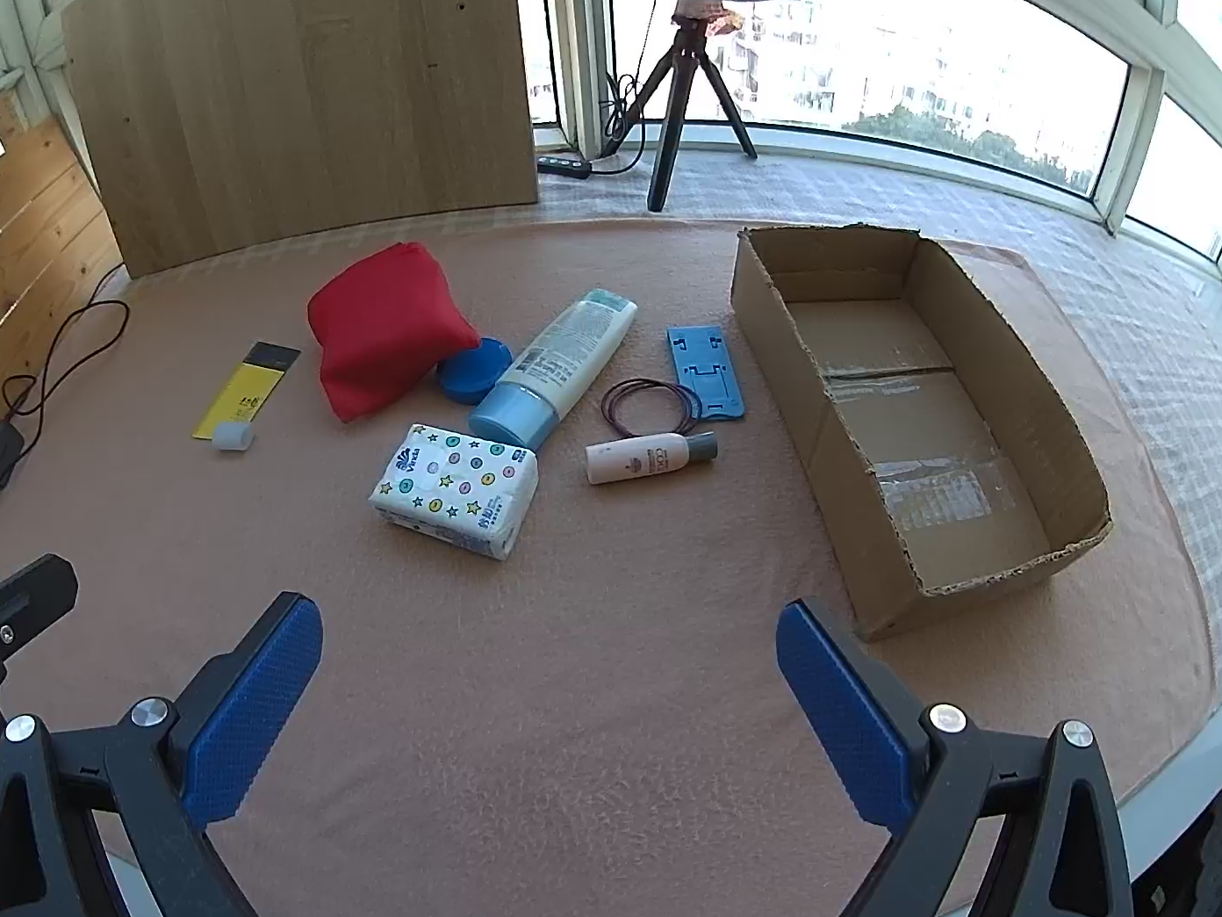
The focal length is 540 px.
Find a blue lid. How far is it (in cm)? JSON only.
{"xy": [475, 371], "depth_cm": 33.6}
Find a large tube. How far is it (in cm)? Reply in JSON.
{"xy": [558, 368], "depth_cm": 31.1}
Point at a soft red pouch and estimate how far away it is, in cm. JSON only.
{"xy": [387, 328], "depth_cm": 32.3}
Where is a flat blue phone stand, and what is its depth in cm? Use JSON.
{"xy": [706, 371], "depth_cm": 32.7}
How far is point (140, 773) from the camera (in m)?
0.047
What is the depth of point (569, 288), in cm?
39.9
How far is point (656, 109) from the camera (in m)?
0.556
